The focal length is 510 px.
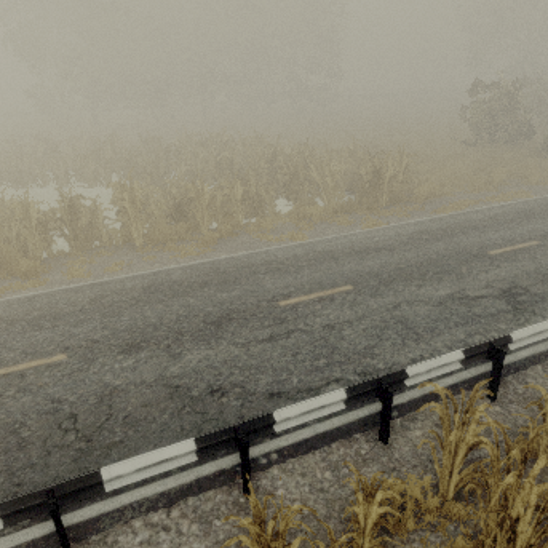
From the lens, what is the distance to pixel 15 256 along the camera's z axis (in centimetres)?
1346

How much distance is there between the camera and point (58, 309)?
1059 centimetres

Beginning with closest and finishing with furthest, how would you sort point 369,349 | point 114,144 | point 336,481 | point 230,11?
point 336,481, point 369,349, point 114,144, point 230,11

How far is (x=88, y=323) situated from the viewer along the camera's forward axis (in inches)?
387

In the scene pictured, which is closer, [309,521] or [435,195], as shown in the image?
[309,521]

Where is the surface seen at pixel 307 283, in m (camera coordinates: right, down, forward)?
(0.75, 0.27, 11.31)

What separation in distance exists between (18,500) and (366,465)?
3.99 meters

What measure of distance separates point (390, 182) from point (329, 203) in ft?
9.37

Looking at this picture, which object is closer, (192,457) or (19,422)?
(192,457)

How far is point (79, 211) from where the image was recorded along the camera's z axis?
53.1ft

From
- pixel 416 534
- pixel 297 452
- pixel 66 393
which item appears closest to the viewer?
pixel 416 534

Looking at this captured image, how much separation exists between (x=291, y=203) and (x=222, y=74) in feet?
91.9

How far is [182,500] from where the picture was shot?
5.79 meters

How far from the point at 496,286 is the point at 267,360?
5.56 m

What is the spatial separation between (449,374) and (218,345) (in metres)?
3.89

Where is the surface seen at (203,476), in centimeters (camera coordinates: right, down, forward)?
(-86, 251, 603)

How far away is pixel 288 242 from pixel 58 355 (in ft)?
25.7

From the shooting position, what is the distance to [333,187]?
718 inches

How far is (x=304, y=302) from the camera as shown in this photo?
10.4m

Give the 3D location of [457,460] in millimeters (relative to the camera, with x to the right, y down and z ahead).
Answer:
(2066, 2111, 5470)
